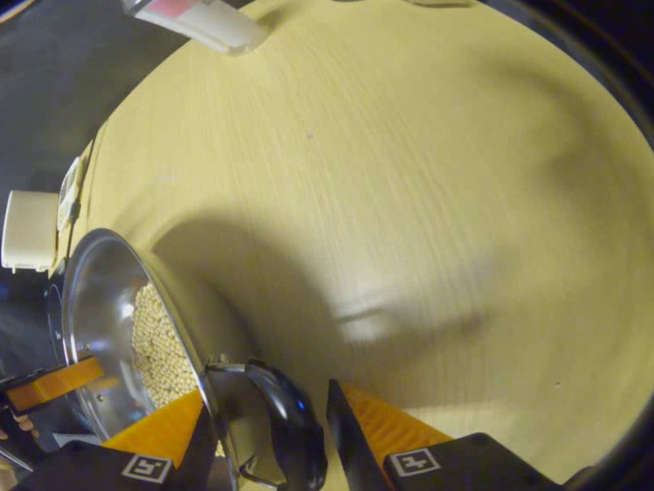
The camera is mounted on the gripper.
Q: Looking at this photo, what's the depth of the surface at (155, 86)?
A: The surface at (155, 86) sits about 30.2 cm away.
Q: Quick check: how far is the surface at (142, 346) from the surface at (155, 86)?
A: Straight line: 41.7 cm.
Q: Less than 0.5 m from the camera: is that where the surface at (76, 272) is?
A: Yes
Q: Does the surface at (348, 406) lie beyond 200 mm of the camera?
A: No
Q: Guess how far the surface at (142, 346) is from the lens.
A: The camera is 22.4 cm from the surface at (142, 346).
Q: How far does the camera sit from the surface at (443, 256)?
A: It's about 14.4 cm away.
